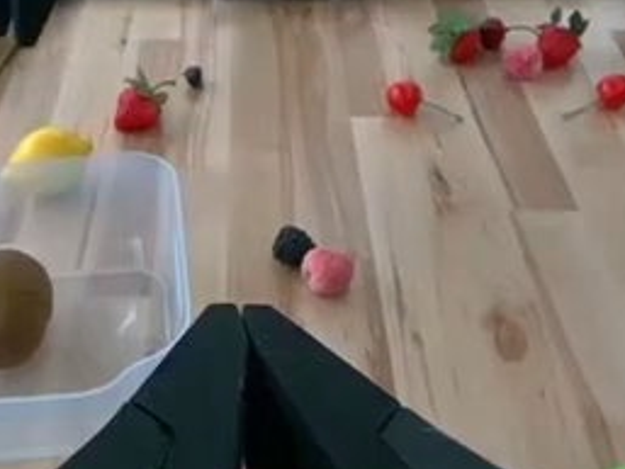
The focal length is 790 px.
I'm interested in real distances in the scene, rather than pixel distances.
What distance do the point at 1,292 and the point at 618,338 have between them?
328 millimetres

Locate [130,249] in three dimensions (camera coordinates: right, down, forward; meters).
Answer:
(-0.111, 0.009, 0.469)

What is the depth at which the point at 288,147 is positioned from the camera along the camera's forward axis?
55.3 centimetres

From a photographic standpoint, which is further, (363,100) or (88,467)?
(363,100)

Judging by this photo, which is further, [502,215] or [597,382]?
[502,215]

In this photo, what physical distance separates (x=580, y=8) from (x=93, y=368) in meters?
0.536

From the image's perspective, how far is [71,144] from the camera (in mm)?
503

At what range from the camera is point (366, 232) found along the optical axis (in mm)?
497

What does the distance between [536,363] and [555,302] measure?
0.046 metres

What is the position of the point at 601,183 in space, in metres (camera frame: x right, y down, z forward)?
(0.184, -0.034, 0.548)

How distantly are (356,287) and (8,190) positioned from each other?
23.3 cm

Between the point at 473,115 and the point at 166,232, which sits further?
the point at 473,115

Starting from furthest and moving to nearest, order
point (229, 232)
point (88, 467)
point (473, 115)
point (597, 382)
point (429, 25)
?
point (429, 25), point (473, 115), point (229, 232), point (597, 382), point (88, 467)

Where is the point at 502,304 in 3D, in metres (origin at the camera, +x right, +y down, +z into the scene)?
(0.103, 0.039, 0.463)

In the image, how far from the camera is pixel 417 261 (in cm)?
48.3

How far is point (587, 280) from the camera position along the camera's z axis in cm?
48.2

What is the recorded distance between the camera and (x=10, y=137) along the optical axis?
0.541 m

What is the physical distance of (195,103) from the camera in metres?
0.586

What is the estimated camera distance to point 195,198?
508 millimetres

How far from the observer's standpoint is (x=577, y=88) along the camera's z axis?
627 millimetres

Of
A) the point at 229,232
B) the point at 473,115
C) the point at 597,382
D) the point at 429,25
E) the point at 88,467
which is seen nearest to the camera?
the point at 88,467

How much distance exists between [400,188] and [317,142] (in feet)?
0.230

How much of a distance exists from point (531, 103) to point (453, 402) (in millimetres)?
280
